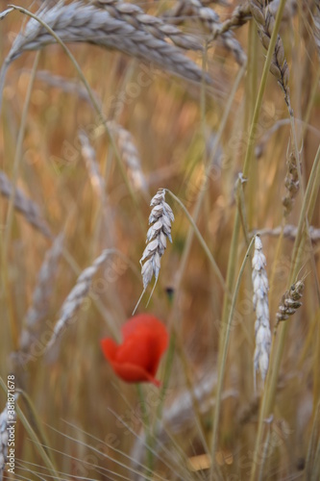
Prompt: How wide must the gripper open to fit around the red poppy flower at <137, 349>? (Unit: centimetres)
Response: 5.1 centimetres

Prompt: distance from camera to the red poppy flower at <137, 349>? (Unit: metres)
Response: 0.633 metres

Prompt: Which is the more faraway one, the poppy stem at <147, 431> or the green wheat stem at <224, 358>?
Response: the poppy stem

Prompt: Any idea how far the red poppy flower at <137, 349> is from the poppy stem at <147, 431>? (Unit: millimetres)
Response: 63 millimetres

